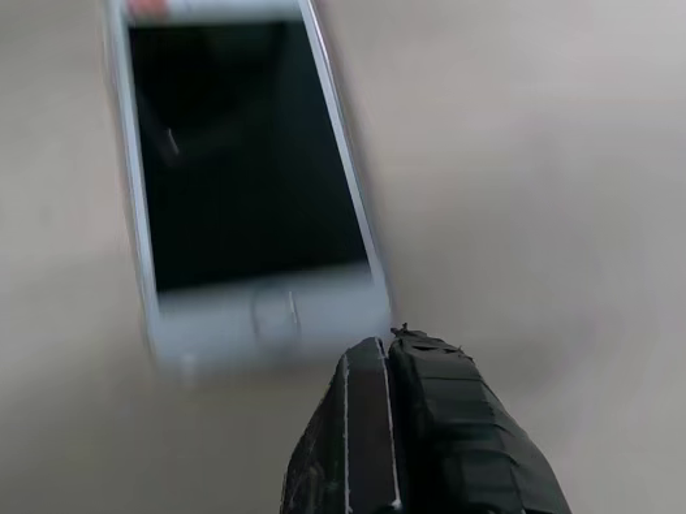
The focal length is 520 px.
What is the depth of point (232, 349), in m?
0.13
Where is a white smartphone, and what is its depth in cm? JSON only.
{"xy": [260, 270], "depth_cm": 13.7}
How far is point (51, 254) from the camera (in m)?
0.13
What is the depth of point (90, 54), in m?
0.14
